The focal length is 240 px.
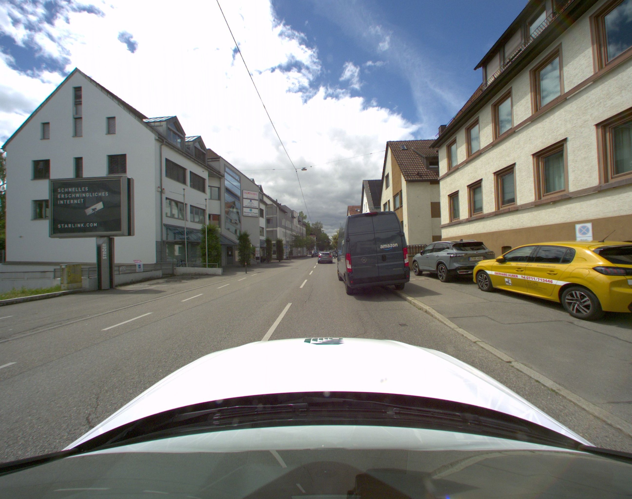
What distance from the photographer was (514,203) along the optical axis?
8984mm

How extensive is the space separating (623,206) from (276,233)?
163 feet

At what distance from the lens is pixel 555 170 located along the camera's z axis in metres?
7.64

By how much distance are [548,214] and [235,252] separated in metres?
27.2

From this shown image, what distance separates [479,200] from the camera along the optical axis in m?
11.1

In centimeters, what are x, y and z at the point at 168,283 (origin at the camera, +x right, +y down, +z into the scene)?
(-844, 196, 1313)

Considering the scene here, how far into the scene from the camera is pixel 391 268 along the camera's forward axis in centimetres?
752

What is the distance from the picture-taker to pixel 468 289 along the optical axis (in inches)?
294

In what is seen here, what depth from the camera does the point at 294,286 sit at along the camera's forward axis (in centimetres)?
1045

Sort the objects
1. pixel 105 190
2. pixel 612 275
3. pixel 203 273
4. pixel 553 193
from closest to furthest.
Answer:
pixel 612 275
pixel 553 193
pixel 105 190
pixel 203 273

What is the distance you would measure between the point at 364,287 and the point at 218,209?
24246 mm

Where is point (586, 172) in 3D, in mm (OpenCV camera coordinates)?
(7213, -2025, 6406)

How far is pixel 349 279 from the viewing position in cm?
750

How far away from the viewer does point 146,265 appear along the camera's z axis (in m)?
14.9

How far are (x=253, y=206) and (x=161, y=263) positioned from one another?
50.1ft

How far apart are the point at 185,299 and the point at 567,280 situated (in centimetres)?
1053

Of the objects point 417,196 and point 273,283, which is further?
point 417,196

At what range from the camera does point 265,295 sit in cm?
844

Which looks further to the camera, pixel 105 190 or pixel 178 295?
pixel 105 190

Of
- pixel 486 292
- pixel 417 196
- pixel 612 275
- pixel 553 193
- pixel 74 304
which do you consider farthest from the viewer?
pixel 417 196

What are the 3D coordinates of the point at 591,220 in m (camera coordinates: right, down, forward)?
(7.22, -0.73, 6.30)

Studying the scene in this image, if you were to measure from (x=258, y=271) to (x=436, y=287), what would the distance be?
15921mm
